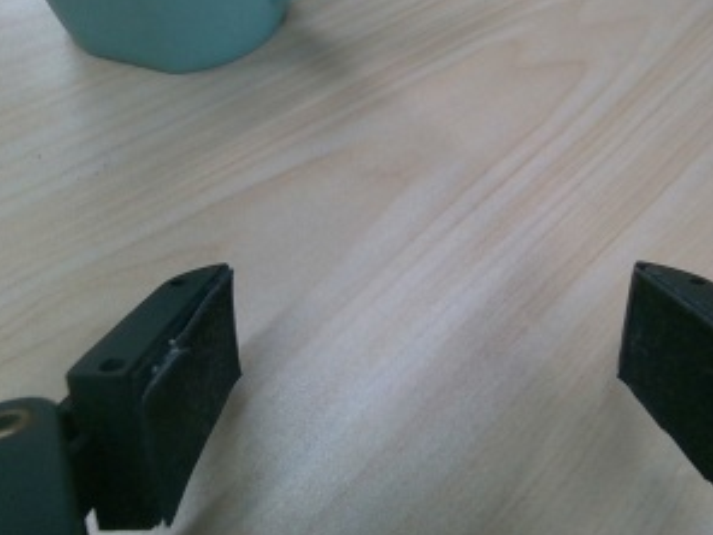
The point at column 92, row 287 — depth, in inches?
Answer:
4.7 inches, roughly.
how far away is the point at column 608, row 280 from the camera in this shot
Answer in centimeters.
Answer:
12.6 centimeters or so.
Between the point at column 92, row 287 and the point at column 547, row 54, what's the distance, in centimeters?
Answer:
Just about 15.3 centimeters.
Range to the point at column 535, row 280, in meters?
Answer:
The point at column 535, row 280 sits about 0.125 meters away.
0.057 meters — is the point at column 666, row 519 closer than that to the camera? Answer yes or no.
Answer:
no
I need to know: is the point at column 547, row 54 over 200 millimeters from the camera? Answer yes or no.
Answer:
no
